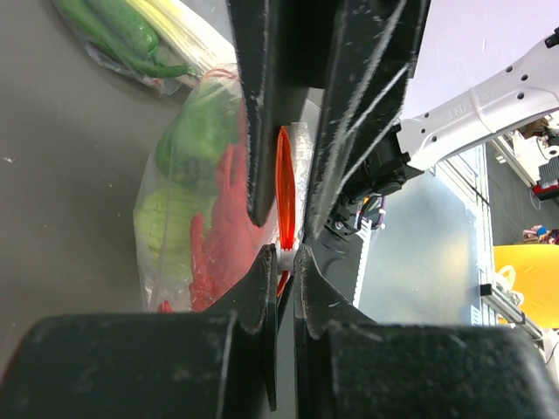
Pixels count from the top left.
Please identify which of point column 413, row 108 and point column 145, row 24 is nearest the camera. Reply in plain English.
In this photo, of point column 413, row 108 and point column 145, row 24, the one closer to the camera is point column 145, row 24.
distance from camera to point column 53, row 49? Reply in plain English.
Point column 53, row 49 has a depth from the camera of 37.0 centimeters.
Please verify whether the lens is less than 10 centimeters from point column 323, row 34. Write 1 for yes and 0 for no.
0
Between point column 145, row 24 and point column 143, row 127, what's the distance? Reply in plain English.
The distance from point column 145, row 24 to point column 143, row 127 is 11.6 centimeters.
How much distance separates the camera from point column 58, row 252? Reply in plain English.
The estimated depth of point column 58, row 252 from the camera is 31.5 centimeters.
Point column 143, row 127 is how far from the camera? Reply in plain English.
Point column 143, row 127 has a depth from the camera of 40.8 centimeters.
